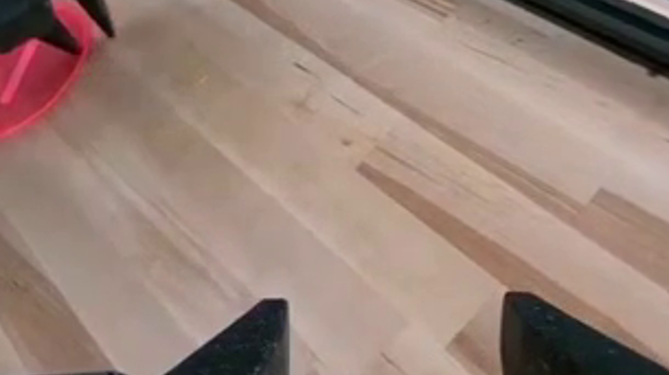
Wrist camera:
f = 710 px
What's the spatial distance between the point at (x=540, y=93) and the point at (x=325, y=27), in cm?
Approximately 15.6cm
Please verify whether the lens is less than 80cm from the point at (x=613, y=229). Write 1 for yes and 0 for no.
1
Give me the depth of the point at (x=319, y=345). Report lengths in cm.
Approximately 37.0cm
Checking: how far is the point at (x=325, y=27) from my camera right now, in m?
Approximately 0.481m
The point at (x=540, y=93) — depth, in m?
Approximately 0.398m
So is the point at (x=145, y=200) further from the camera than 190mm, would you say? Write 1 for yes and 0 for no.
1
